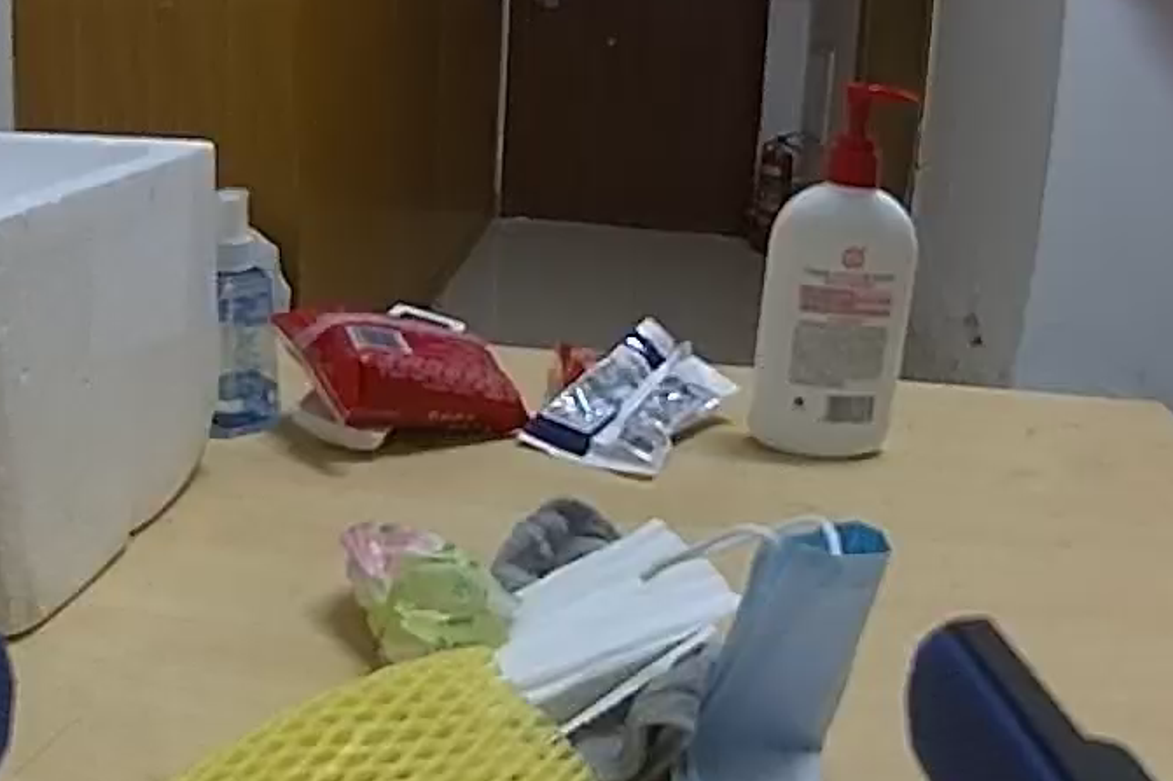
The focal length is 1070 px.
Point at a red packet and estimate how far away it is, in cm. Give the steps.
Pixel: (404, 376)
Opposite edges: (302, 365), (508, 376)
Size in pixels = sqrt((508 - 302)**2 + (376 - 365)**2) = 206 px
True size ~ 11.0 cm
Depth = focal length * true size / size in pixels = 1070 * 11.0 / 206 = 57.1 cm
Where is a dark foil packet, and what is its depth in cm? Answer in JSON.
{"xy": [631, 414], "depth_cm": 56.3}
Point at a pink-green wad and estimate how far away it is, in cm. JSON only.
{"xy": [418, 589], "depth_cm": 36.0}
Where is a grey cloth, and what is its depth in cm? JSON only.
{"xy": [560, 528], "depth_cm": 43.1}
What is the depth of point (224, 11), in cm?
179.5
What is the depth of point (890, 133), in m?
2.91
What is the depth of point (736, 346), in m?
2.97
